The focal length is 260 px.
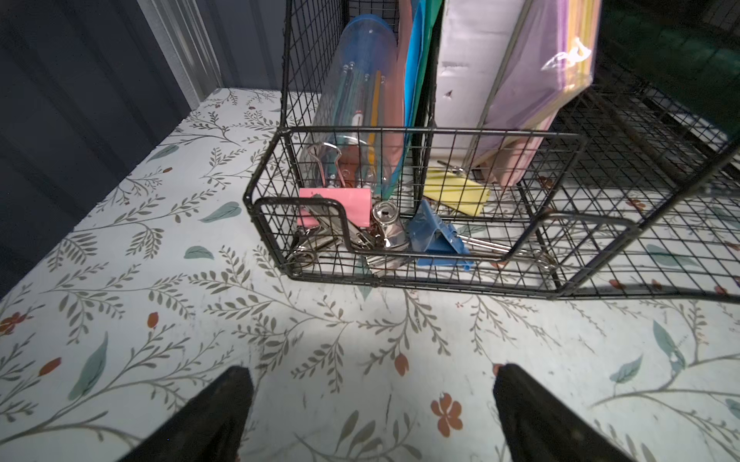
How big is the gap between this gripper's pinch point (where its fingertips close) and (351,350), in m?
0.060

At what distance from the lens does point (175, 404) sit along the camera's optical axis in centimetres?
13.5

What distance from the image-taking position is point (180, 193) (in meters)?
0.232

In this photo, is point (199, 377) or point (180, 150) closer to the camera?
point (199, 377)

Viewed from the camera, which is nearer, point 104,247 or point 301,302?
point 301,302

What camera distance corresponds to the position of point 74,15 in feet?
0.793

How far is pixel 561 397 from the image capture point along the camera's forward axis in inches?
5.46

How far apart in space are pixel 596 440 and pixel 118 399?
0.204 m

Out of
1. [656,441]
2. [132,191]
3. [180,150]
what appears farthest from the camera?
[180,150]

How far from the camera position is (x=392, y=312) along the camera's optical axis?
16.7 cm

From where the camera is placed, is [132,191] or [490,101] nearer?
[490,101]

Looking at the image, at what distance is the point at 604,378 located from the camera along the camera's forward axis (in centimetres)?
14.4

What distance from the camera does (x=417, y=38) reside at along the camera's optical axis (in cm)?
14.3

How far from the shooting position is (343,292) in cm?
17.4

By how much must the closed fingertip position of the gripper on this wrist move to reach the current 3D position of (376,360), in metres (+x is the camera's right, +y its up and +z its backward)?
(0.004, -0.019, -0.054)

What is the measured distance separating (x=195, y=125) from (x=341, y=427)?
32.8 cm

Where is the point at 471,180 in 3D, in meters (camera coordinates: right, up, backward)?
(0.080, 0.036, -0.201)

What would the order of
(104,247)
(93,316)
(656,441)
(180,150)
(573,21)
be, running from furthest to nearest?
(180,150) > (104,247) > (93,316) > (656,441) > (573,21)

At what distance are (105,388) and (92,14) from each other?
0.331 meters

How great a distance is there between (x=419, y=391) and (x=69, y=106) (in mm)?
374

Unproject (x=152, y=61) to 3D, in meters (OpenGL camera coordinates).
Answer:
(-0.271, 0.199, -0.324)

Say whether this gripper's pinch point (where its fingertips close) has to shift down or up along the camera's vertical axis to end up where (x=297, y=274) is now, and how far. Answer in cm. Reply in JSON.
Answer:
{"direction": "up", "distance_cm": 2.2}

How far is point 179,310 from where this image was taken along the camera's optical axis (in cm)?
16.6

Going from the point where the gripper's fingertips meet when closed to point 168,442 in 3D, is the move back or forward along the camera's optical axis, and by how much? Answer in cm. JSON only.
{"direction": "back", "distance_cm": 3.4}

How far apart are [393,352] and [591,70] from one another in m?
0.156

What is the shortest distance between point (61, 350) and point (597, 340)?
31.8cm

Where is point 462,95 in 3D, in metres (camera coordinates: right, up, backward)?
(0.062, 0.084, -0.172)
